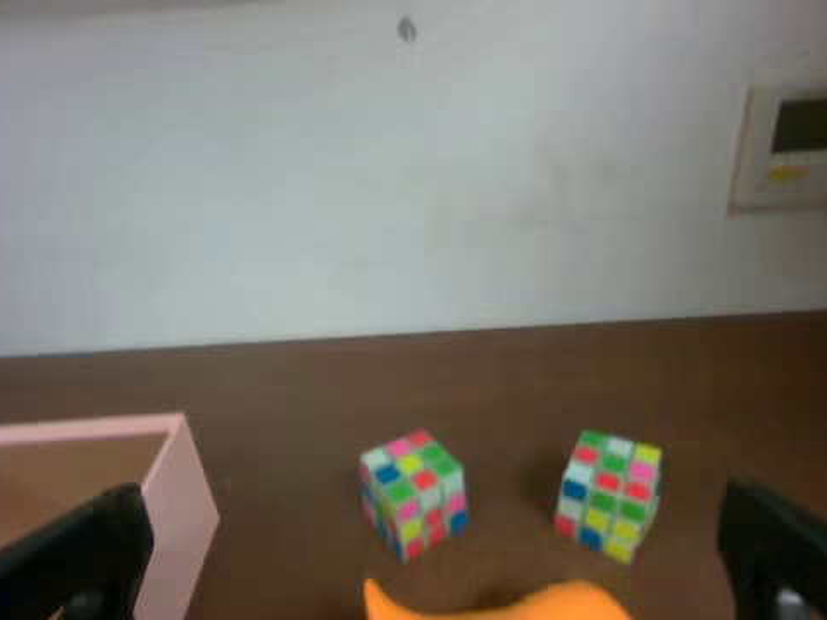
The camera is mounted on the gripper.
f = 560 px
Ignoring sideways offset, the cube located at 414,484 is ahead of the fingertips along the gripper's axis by 22 centimetres.
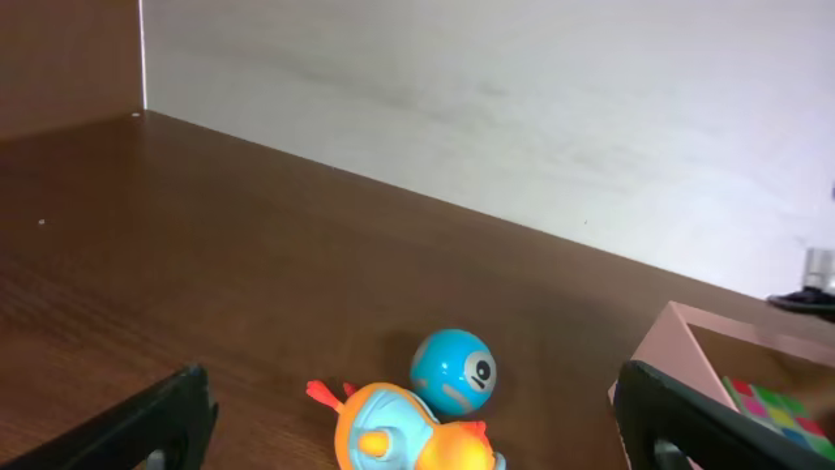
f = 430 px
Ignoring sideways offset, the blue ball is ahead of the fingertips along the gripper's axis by 14 centimetres.
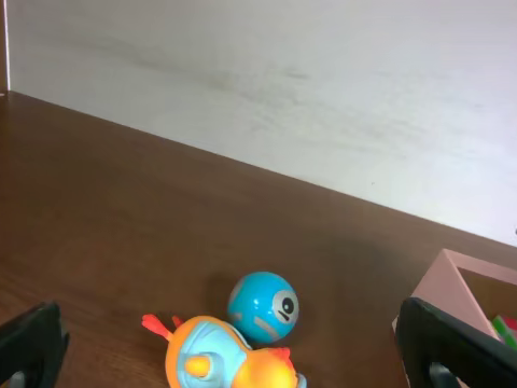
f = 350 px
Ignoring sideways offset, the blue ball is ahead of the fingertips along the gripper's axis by 14 centimetres.
